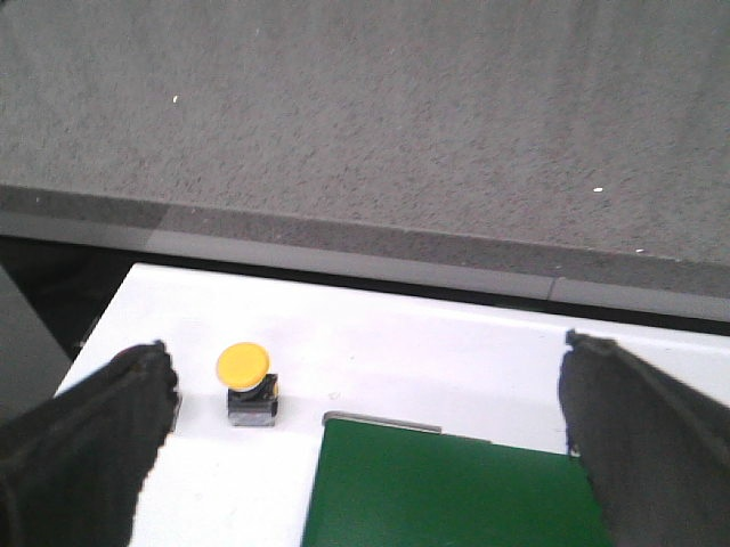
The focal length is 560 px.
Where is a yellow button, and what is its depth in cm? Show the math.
Location: (244, 361)
Endpoints: (217, 366), (268, 366)
Span in the image = 268 − 217 = 51 px
True span ≈ 3.7 cm
Distance from the camera = focal length × true span ÷ span in the image = 560 × 3.7 ÷ 51 = 40.6 cm
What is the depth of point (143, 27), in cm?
75.7
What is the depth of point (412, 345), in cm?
50.6
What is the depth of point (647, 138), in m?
0.57
